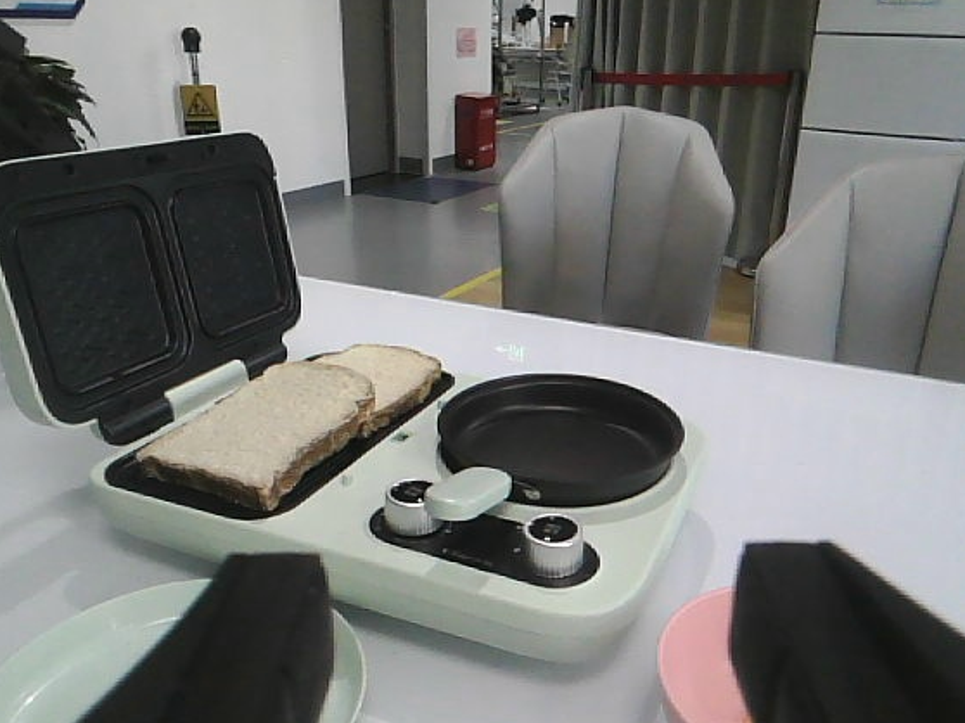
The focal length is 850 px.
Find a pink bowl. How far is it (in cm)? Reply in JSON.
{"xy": [715, 697], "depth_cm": 41.7}
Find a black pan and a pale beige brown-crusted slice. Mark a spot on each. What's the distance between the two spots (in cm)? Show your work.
Black pan: at (580, 440), depth ~ 59.0 cm
Pale beige brown-crusted slice: at (246, 452), depth ~ 51.6 cm
Gap across the image ~ 20.8 cm
Depth gap = 59.0 - 51.6 = 7.4 cm
Distance = sqrt(gap across the image**2 + depth gap**2) = sqrt(20.8**2 + 7.4**2) = 22.1 cm
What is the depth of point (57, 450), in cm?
68.1
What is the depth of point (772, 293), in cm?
125.0
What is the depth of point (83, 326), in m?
0.545
